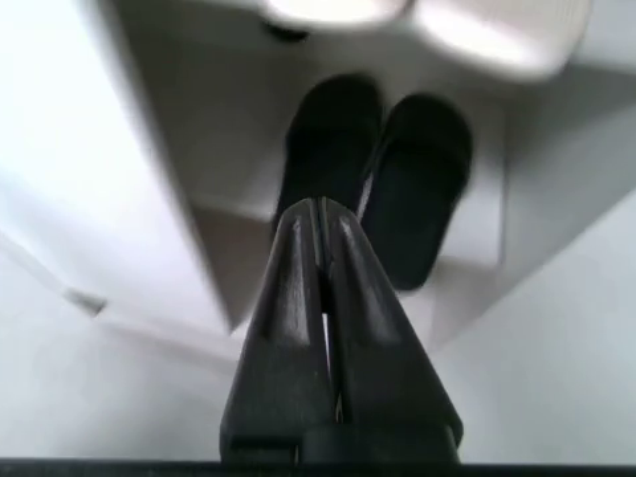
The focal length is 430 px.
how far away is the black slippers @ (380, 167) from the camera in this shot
46.4 cm

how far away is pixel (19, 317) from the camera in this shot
78.2 cm

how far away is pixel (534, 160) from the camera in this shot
40.6 cm

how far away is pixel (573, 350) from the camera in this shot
77.9 cm

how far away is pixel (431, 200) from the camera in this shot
44.8 cm

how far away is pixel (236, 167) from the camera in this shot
47.4 cm

